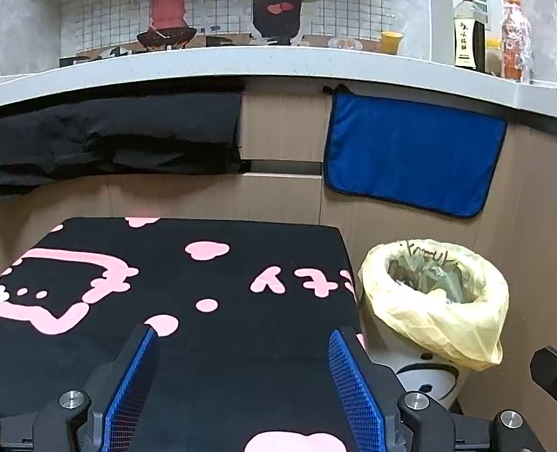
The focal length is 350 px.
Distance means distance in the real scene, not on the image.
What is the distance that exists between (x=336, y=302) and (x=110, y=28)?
4.011 feet

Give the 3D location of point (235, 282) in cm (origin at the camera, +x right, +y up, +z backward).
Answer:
(-6.1, -8.2, -49.6)

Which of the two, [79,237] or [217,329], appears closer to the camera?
[217,329]

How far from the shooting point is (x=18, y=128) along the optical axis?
1.939 ft

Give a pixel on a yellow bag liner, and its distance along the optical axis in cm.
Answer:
(434, 303), 42.4 cm

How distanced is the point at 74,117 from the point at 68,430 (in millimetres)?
690

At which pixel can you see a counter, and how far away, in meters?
(241,66), 0.556 meters

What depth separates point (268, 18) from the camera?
1.024m

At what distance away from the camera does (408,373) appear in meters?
0.457

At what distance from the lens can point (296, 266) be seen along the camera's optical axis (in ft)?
1.764

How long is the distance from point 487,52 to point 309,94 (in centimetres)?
66.2

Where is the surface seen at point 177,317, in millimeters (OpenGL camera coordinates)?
(-128, -117, -420)

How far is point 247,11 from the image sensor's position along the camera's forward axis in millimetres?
1014

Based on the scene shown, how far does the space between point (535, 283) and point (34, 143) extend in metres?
1.060

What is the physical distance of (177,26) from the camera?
40.68 inches

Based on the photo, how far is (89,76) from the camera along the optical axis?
0.556 meters

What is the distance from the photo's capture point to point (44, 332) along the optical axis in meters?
0.364

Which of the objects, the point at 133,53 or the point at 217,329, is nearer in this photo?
the point at 217,329

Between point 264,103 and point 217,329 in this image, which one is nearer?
point 217,329

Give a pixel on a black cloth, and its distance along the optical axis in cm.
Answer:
(111,135), 58.1 cm

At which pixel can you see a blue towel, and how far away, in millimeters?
(410, 152), 624 millimeters
